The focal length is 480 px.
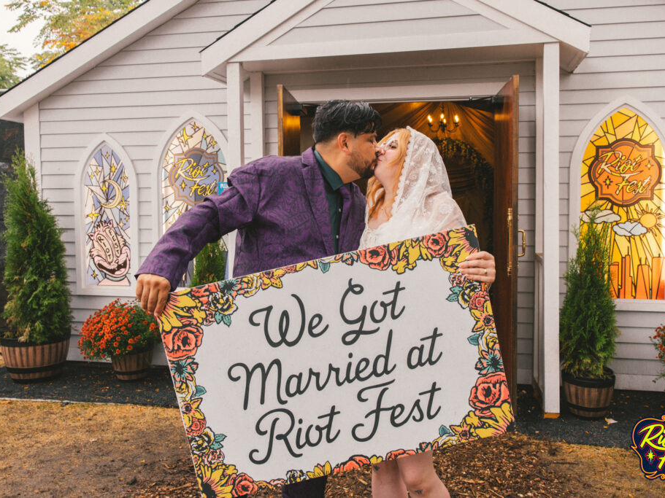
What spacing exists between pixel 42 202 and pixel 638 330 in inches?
249

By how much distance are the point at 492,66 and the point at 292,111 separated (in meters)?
1.97

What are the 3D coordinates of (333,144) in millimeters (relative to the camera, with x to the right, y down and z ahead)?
(7, -433, 1994)

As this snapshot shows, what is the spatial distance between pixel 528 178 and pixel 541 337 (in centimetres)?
153

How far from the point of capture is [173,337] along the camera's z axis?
1.57 metres

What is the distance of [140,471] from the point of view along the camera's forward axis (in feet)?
10.7

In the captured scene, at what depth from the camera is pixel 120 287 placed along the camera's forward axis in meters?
5.73

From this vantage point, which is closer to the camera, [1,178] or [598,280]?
[598,280]

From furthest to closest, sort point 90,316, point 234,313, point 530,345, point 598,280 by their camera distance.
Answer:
point 90,316 → point 530,345 → point 598,280 → point 234,313

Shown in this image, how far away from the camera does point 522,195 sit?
4.63 metres

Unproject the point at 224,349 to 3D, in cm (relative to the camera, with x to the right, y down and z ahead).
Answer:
(-36, 33, 160)

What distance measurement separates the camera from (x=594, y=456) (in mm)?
3314

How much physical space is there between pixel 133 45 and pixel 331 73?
2.56 m

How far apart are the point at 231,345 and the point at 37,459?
2844 mm

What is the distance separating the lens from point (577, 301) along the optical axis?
3.99m

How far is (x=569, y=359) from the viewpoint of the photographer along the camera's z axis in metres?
4.02

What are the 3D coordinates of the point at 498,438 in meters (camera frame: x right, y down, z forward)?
(1.28, 1.46, 3.65)

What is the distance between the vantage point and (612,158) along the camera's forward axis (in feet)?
14.9

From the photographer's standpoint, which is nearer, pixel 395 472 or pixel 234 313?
pixel 234 313

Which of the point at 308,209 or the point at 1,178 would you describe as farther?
the point at 1,178

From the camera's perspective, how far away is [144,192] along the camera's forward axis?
5.65 metres

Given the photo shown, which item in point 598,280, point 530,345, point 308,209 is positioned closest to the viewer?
point 308,209

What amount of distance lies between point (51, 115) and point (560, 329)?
608cm
